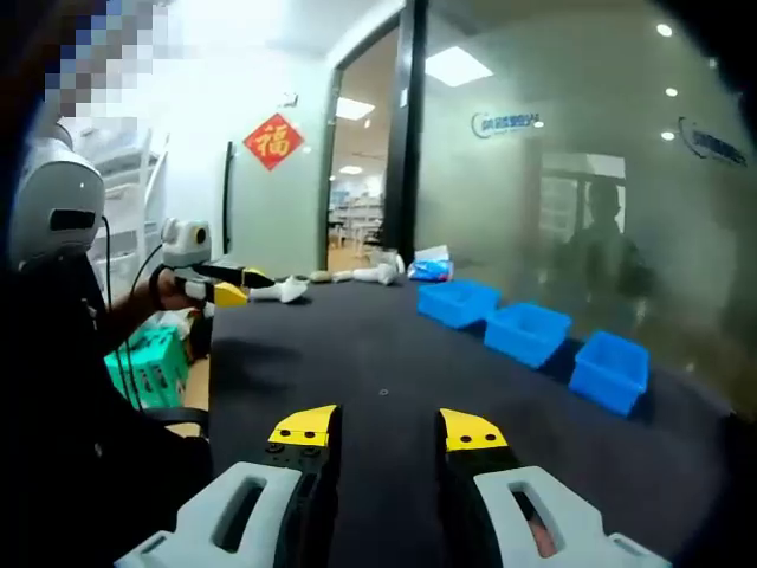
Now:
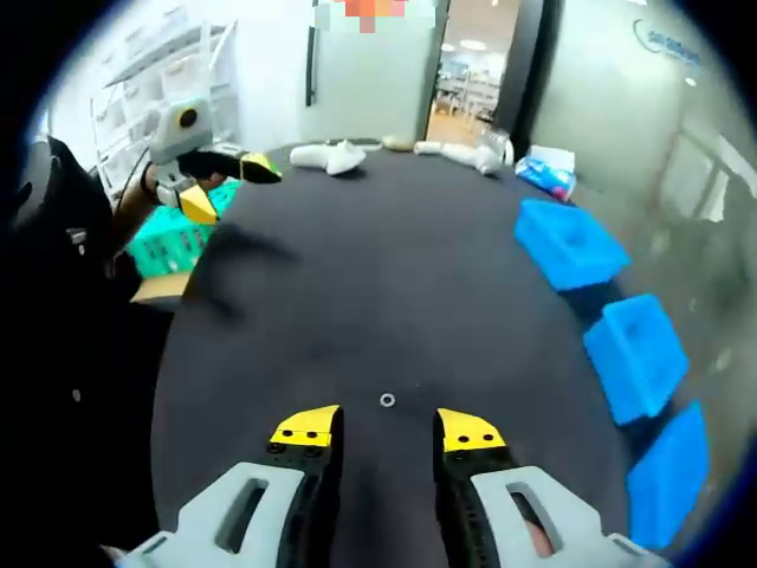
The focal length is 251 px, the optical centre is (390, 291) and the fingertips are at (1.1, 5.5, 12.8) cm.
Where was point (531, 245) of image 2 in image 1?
[431, 311]
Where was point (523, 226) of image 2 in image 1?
[423, 303]
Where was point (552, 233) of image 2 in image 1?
[446, 300]
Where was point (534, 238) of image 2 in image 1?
[432, 307]
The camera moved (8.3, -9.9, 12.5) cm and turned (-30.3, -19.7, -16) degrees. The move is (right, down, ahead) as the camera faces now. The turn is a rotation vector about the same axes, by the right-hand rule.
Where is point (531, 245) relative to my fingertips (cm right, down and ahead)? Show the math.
Match in image 1: (431, 311)
Lens distortion: too large to triangulate
Estimated depth ~ 28.0 cm
Right of the camera ~ 18.0 cm
Down from the camera ~ -5.9 cm
From the fingertips = (right, down, depth) - fingertips = (18.0, -5.9, 28.0) - (1.1, 5.5, 12.8) = (16.9, -11.4, 15.2) cm
If I closed now, would that point be between the fingertips? no
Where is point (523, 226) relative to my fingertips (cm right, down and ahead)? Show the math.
Match in image 1: (423, 303)
Lens distortion: too large to triangulate
Estimated depth ~ 28.8 cm
Right of the camera ~ 17.4 cm
Down from the camera ~ -8.5 cm
From the fingertips = (right, down, depth) - fingertips = (17.4, -8.5, 28.8) - (1.1, 5.5, 12.8) = (16.3, -14.0, 16.0) cm
If I closed now, would that point be between the fingertips? no
